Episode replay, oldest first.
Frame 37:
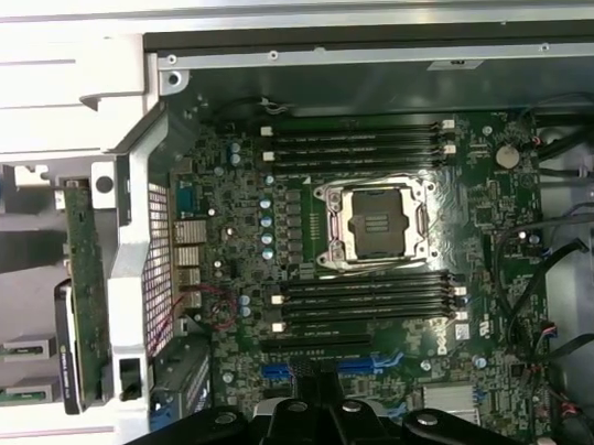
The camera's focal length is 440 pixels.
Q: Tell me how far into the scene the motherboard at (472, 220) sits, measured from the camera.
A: Along the camera's viewing axis, the motherboard at (472, 220) is 37 centimeters out.
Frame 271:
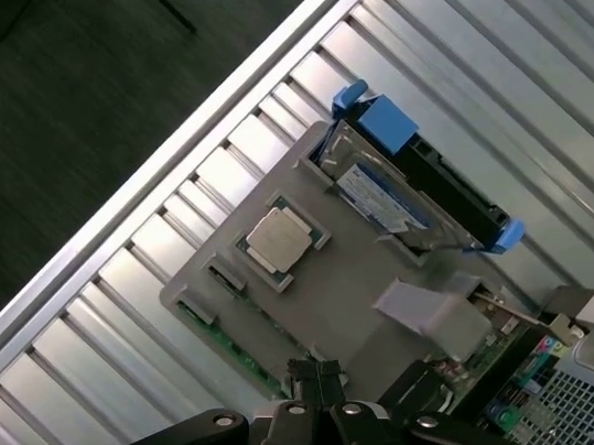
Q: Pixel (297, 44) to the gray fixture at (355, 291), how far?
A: Pixel (297, 44) and the gray fixture at (355, 291) sit about 22 centimeters from each other.
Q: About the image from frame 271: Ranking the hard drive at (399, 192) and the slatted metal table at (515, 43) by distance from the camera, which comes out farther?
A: Ranking the hard drive at (399, 192) and the slatted metal table at (515, 43) by depth, the farther comes out as the slatted metal table.
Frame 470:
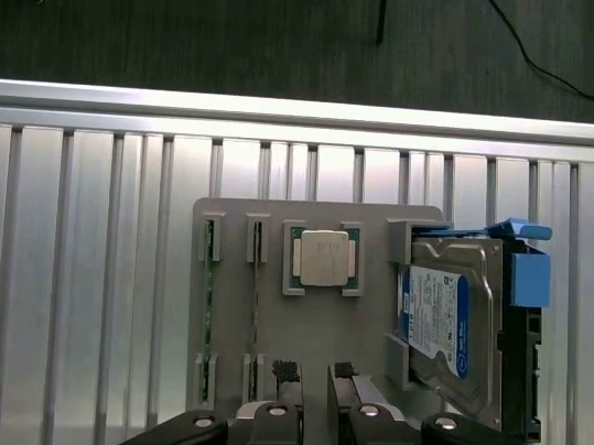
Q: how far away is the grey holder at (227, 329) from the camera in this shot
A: The grey holder at (227, 329) sits 34 centimeters from the camera.
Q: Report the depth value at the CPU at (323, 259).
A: The distance between the camera and the CPU at (323, 259) comes out to 34 centimeters.
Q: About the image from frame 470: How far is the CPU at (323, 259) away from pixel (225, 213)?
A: Measured point to point, the CPU at (323, 259) and pixel (225, 213) are 9 centimeters apart.
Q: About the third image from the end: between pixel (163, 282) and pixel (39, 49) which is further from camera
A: Comparing pixel (163, 282) with pixel (39, 49), the object at greater depth is pixel (39, 49).
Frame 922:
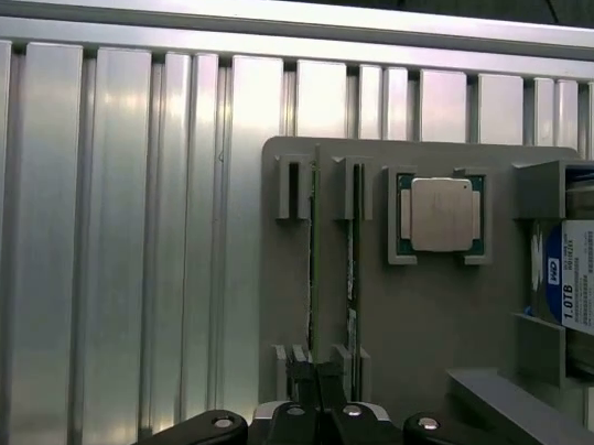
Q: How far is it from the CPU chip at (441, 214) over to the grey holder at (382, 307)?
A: From the CPU chip at (441, 214) to the grey holder at (382, 307) it is 7 centimeters.
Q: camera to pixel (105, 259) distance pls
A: The camera sees pixel (105, 259) at a depth of 25 centimeters.
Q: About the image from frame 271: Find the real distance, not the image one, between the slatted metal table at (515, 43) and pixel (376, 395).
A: Pixel (376, 395) lies at a distance from the slatted metal table at (515, 43) of about 34 centimeters.
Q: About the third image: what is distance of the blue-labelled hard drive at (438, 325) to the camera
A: The camera sees the blue-labelled hard drive at (438, 325) at a depth of 28 centimeters.
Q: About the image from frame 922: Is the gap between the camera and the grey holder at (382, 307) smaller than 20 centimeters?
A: nope
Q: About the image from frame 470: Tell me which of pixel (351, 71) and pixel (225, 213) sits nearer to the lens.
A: Comparing pixel (351, 71) with pixel (225, 213), the nearer to the camera is pixel (225, 213).
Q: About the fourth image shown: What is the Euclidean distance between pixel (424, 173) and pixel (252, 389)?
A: The distance of pixel (424, 173) from pixel (252, 389) is about 17 centimeters.
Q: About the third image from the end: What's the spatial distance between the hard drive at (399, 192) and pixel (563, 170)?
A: The Euclidean distance from the hard drive at (399, 192) to pixel (563, 170) measures 24 centimeters.
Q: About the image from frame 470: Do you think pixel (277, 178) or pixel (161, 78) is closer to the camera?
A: Looking at pixel (277, 178) and pixel (161, 78), what sits nearer the lens is pixel (277, 178).
